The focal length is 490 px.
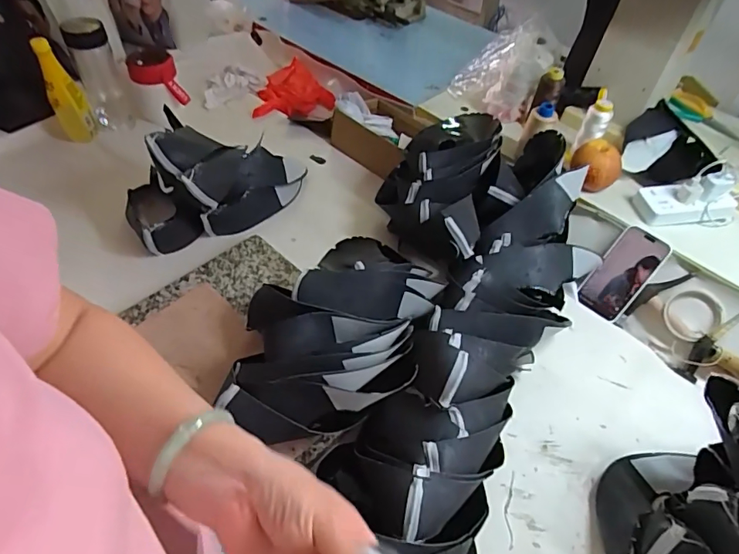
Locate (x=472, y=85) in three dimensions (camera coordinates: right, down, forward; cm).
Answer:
(23.0, -42.9, 108.6)

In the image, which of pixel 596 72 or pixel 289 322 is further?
pixel 596 72

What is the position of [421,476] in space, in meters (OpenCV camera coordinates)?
(0.055, 0.214, 0.518)

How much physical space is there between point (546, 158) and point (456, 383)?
1.773 ft

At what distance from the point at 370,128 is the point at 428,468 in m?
0.753

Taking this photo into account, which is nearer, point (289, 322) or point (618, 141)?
point (289, 322)

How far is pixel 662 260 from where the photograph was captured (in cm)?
80.9

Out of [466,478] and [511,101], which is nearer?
[466,478]

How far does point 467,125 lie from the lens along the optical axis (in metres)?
1.004

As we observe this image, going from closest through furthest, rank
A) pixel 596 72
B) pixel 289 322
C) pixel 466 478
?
pixel 466 478 < pixel 289 322 < pixel 596 72

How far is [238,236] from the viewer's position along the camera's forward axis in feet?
2.954

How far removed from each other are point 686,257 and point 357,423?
61.9cm

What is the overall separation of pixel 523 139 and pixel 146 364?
78.9cm

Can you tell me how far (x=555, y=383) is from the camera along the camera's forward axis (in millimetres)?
723

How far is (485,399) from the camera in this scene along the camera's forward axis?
2.006ft

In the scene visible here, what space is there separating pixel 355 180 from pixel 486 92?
342 mm

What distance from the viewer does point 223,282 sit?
0.807m

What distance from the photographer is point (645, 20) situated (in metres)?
0.930

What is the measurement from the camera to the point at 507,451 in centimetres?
66.2

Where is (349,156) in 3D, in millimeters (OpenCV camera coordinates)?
(-44, -267, 1077)

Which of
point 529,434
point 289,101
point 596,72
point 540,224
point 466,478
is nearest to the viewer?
point 466,478

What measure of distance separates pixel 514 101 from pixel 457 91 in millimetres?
140

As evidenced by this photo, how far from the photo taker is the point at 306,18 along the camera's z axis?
4.704 ft
